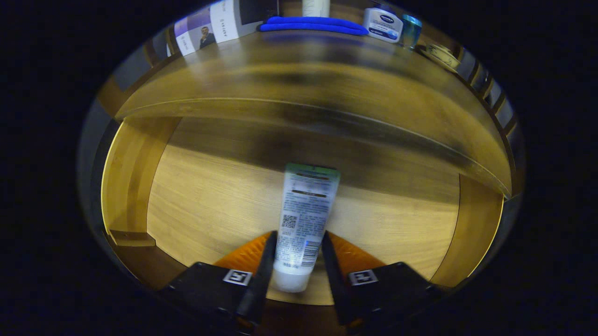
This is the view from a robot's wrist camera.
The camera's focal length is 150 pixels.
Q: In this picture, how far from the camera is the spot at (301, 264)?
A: 10.9cm
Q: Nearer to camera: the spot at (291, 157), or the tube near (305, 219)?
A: the tube near (305, 219)
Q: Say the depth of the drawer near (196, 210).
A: 15.0cm
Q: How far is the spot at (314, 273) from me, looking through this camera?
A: 13.9cm
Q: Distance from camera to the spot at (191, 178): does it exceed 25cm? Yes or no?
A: no
